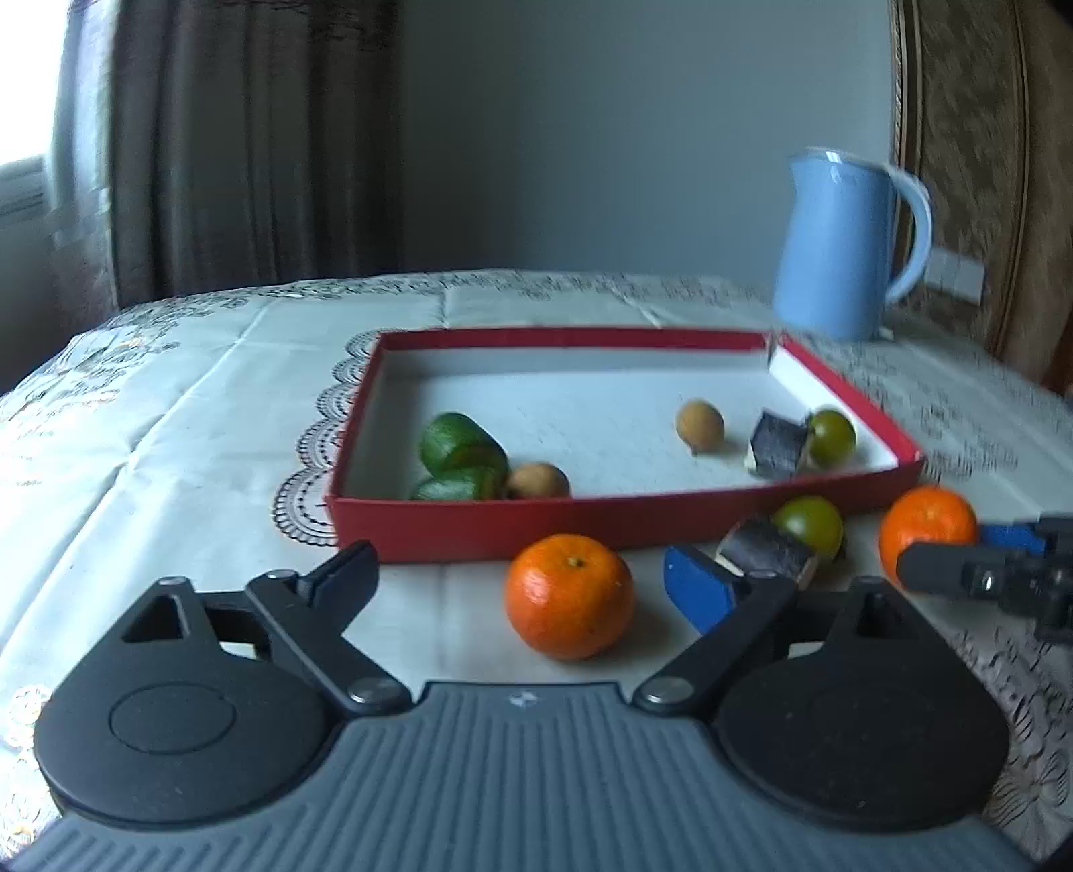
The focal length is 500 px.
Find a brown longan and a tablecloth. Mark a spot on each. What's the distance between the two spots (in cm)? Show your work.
Brown longan: at (538, 480), depth ≈ 21.2 cm
Tablecloth: at (168, 437), depth ≈ 26.6 cm
Offset in the image plane ≈ 23.7 cm
Depth offset = 26.6 - 21.2 = 5.4 cm
Total distance = √(offset in the image plane² + depth offset²) = √(23.7² + 5.4²) = 24.3 cm
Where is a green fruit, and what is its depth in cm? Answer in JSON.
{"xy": [832, 438], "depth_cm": 25.7}
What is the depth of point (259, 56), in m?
0.63
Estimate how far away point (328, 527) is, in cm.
21.3
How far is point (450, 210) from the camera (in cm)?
122.7
